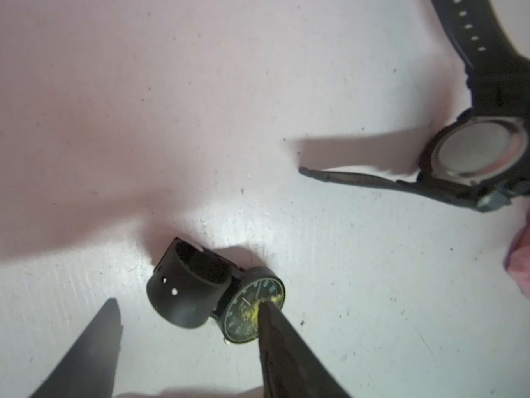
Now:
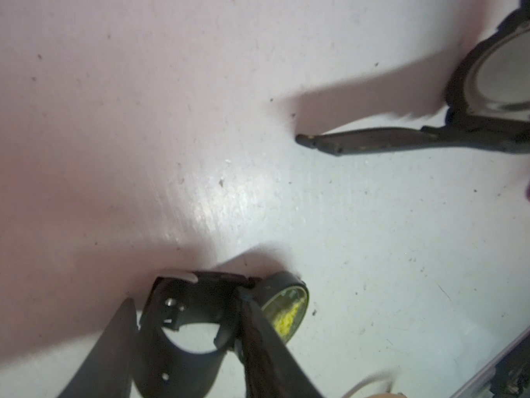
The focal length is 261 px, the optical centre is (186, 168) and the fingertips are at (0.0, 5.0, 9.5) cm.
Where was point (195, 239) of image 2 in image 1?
[217, 228]
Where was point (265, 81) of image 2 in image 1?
[281, 126]
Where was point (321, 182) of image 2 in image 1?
[316, 208]
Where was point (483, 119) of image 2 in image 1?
[441, 181]
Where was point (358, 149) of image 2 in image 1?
[340, 180]
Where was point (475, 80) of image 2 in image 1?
[439, 152]
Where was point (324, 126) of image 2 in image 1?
[321, 165]
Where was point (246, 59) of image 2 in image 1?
[270, 110]
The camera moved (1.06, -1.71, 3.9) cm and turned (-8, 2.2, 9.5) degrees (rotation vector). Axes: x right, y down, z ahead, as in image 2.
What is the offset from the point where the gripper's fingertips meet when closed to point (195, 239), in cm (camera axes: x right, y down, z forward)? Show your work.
Same point in image 1: (217, 228)
Lens distortion: small
With the camera's turn undone = (217, 228) rotated by (8, -2.2, -9.5) degrees = (213, 186)
Parallax in y = 186 - 239 = -53 px
Pixels from centre = 186 - 168 = 18 px
Depth = (focal length * move down - pixels from centre * move ahead) / parallax = (261 * (-1.71) - 18 * 3.9) / (-53) = (-446.31 - 70.2) / (-53) = -516.51 / (-53) = 9.7 cm
Right of the camera ~ 0.3 cm
Down from the camera ~ 2.5 cm
From the fingertips = (right, down, depth) - fingertips = (0.3, 2.5, 9.7) - (0.0, 5.0, 9.5) = (0.3, -2.5, 0.2) cm
Would closing now pinch that exact spot? no
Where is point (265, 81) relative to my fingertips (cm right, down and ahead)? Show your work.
Same point in image 1: (281, 126)
Lens distortion: small
With the camera's turn undone = (281, 126) rotated by (8, -2.2, -9.5) degrees = (262, 74)
Parallax in y = 74 - 81 = -7 px, too small to triangulate
Depth by eye ~ 8.7 cm
Right of the camera ~ 2.6 cm
Down from the camera ~ -2.7 cm
From the fingertips = (right, down, depth) - fingertips = (2.6, -2.7, 8.7) - (0.0, 5.0, 9.5) = (2.6, -7.7, -0.8) cm
Would closing now pinch that exact spot? no
